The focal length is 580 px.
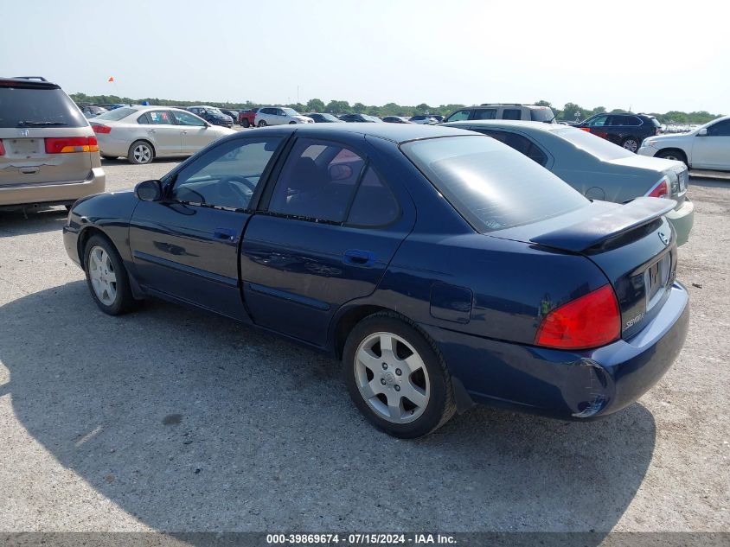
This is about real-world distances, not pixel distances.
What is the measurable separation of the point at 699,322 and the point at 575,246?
2930mm

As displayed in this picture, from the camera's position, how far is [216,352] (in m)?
4.13

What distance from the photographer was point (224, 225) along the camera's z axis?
371cm

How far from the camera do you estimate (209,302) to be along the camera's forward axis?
155 inches

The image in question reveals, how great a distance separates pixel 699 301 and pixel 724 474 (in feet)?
9.32

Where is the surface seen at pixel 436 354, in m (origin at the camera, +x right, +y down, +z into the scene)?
(0.35, 0.39, 2.78)

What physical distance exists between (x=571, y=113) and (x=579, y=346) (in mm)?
83849

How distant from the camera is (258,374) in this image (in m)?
3.80

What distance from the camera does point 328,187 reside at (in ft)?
11.0

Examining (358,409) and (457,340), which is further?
(358,409)

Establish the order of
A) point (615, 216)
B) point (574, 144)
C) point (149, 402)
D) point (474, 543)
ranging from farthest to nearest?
point (574, 144), point (149, 402), point (615, 216), point (474, 543)

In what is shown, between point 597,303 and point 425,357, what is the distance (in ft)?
2.72

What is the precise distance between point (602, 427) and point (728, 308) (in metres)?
2.65

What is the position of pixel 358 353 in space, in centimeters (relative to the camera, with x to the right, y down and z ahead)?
(-4, 43, 312)

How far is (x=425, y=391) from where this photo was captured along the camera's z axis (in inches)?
114

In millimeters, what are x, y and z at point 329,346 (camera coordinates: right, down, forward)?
(-207, 418, 3317)

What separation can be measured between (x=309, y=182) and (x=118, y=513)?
2.00 m

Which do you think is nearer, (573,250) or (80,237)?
(573,250)

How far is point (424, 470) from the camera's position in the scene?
283 centimetres

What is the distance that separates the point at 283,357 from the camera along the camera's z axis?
407 cm

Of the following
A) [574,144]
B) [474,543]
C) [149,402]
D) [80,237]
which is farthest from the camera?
[574,144]

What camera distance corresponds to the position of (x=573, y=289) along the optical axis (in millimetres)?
2421

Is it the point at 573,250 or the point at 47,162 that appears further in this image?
the point at 47,162
